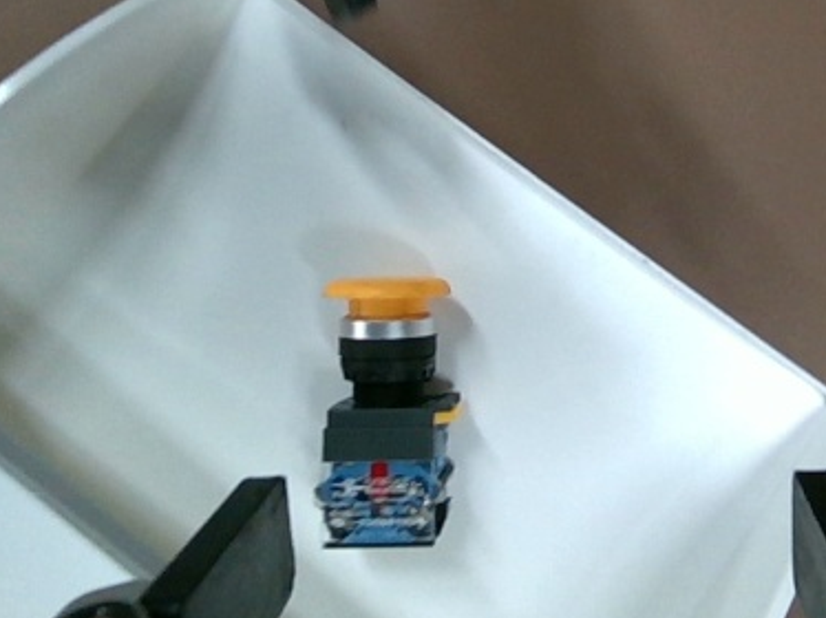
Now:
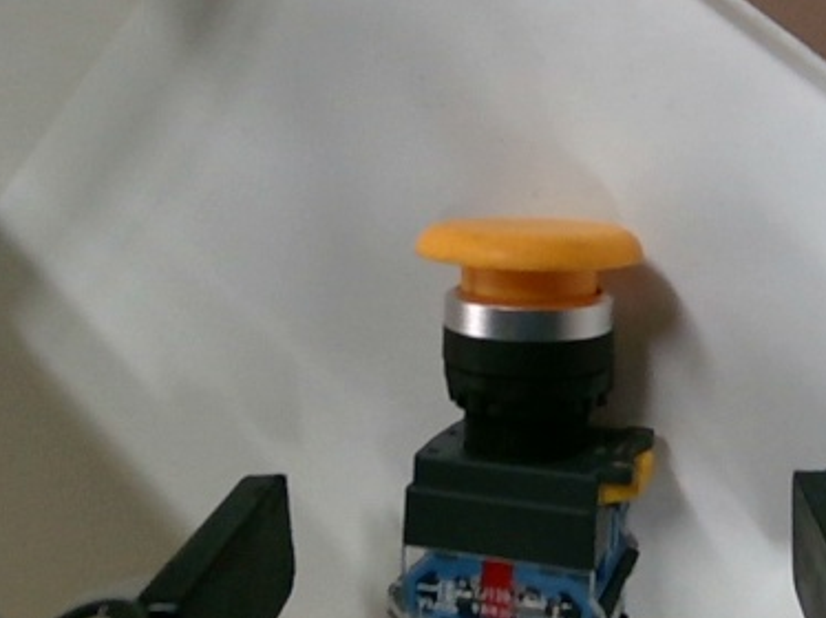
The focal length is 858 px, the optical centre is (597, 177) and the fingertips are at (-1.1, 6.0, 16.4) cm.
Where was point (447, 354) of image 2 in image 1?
[342, 351]
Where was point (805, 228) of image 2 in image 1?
[539, 272]
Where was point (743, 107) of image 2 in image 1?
[502, 207]
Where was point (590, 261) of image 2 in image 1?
[426, 293]
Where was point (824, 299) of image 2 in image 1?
[552, 310]
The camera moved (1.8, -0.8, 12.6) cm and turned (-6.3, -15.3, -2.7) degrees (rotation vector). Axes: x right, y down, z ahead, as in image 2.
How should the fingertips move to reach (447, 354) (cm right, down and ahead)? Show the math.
Match in image 1: (342, 351)
Lens distortion: small
Corrected for the turn = (342, 351) rotated by (6.3, 15.3, 2.7) degrees = (575, 243)
Disparity in x = 575 - 447 = 128 px
Pixels from centre = 575 - 597 = -22 px
Depth = (focal length × move right - pixels from centre × move ahead) / disparity = (858 × 1.8 - (-22) × 12.6) / 128 = (1544.4 - (-277.2)) / 128 = 1821.6 / 128 = 14.2 cm
Right of the camera = (x - centre x) × depth / focal length = (447 - 597) × 14.2 / 858 = -2.5 cm
Down from the camera = (y - centre y) × depth / focal length = (354 - 177) × 14.2 / 858 = 2.9 cm
From the fingertips = (right, down, depth) - fingertips = (-2.5, 2.9, 14.2) - (-1.1, 6.0, 16.4) = (-1.4, -3.1, -2.2) cm
Would closing now pinch that exact spot? no
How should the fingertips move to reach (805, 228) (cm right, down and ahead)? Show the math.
Match in image 1: (539, 272)
Lens distortion: small
Corrected for the turn = (539, 272) rotated by (6.3, 15.3, 2.7) degrees = (768, 180)
Disparity in y = 180 - 228 = -48 px
Pixels from centre = 180 - 177 = 3 px
Depth = (focal length × move down - pixels from centre × move ahead) / disparity = (858 × (-0.8) - 3 × 12.6) / (-48) = (-686.4 - 37.8) / (-48) = -724.2 / (-48) = 15.1 cm
Right of the camera = (x - centre x) × depth / focal length = (805 - 597) × 15.1 / 858 = 3.7 cm
Down from the camera = (y - centre y) × depth / focal length = (228 - 177) × 15.1 / 858 = 0.9 cm
From the fingertips = (right, down, depth) - fingertips = (3.7, 0.9, 15.1) - (-1.1, 6.0, 16.4) = (4.8, -5.1, -1.3) cm
Would closing now pinch that exact spot? no
